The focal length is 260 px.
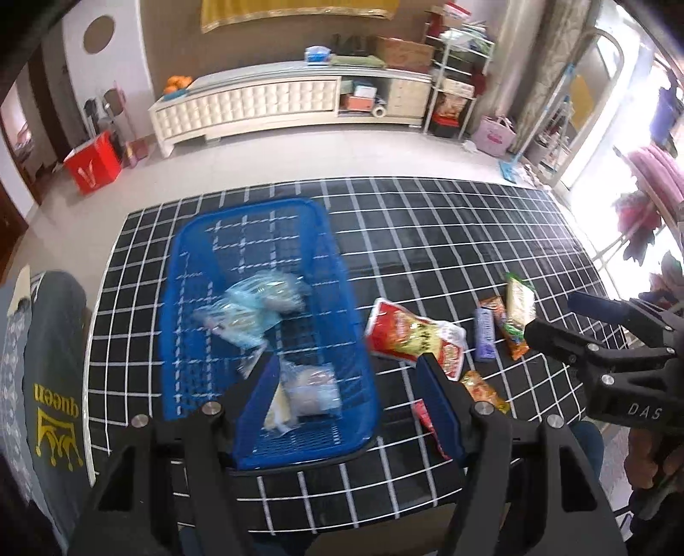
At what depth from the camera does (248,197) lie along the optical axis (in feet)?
1.495

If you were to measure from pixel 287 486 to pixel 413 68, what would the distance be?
6.211ft

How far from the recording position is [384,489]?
0.239 m

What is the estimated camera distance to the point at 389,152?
4.392 feet

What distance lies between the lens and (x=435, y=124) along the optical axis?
143.8 cm

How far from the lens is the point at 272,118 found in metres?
1.270

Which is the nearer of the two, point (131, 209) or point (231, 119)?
point (131, 209)

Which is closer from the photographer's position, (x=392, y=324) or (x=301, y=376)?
(x=301, y=376)

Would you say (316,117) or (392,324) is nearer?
(392,324)

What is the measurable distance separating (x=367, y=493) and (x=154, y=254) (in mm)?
497

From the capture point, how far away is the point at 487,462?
0.161 ft

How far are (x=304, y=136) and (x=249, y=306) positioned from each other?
141.4cm

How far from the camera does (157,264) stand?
14.49 inches

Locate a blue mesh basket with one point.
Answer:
[201, 308]

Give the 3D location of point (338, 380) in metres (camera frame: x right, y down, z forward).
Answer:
(-0.008, 0.104, 0.278)

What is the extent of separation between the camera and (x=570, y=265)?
1.484ft

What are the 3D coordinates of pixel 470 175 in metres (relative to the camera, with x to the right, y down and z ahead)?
(0.732, -0.655, 1.325)

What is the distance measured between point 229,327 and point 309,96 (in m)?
1.477
